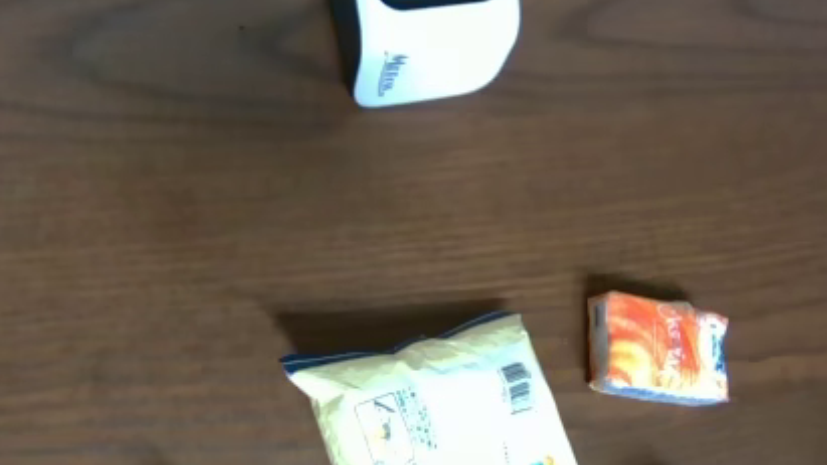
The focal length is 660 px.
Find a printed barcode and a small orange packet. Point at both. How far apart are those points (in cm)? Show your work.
Printed barcode: pixel (516, 373), depth ≈ 31.4 cm
Small orange packet: pixel (654, 339), depth ≈ 34.4 cm
Difference in the image plane ≈ 8.3 cm
Depth difference = 34.4 - 31.4 = 3.0 cm
Total distance = sqrt(difference in the image plane^2 + depth difference^2) = sqrt(8.3^2 + 3.0^2) = 8.8 cm
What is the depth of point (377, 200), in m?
0.369
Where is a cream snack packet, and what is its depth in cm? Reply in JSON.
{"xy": [453, 461], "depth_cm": 29.4}
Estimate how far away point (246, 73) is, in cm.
37.0
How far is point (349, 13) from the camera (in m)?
0.346
